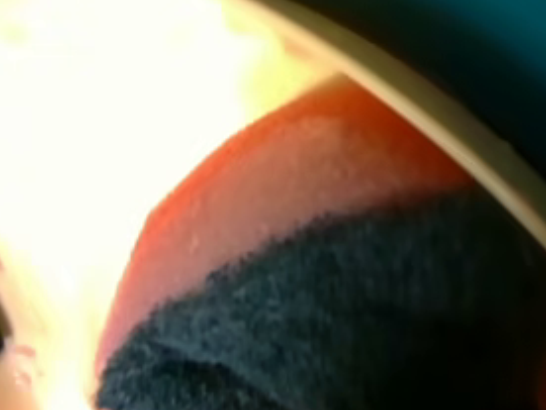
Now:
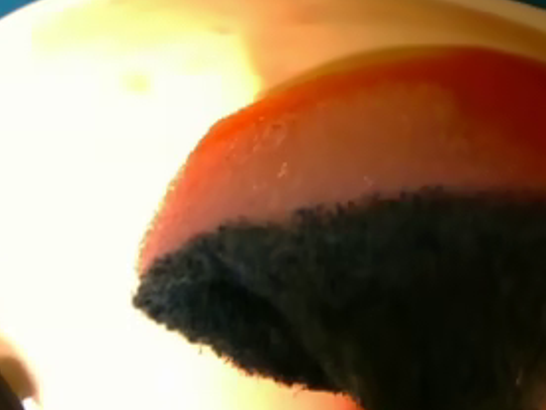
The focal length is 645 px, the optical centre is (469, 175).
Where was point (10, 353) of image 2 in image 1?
out of view
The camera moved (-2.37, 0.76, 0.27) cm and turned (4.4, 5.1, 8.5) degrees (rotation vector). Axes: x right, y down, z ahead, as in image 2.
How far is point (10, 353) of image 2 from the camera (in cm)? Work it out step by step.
Same point in image 1: out of view, so can't triangulate
Depth by eye ≈ 12.6 cm
